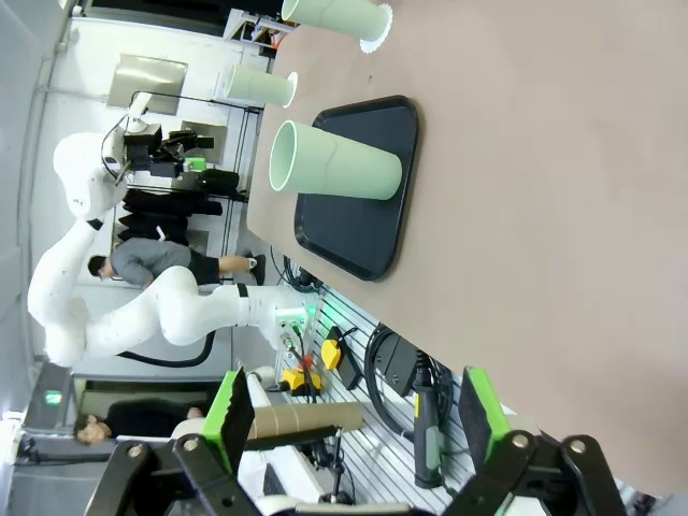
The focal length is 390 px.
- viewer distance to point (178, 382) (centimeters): 472.3
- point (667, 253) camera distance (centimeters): 22.1
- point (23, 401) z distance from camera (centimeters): 301.7
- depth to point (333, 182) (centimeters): 46.2
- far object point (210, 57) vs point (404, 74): point (210, 57)
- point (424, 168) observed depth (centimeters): 47.0
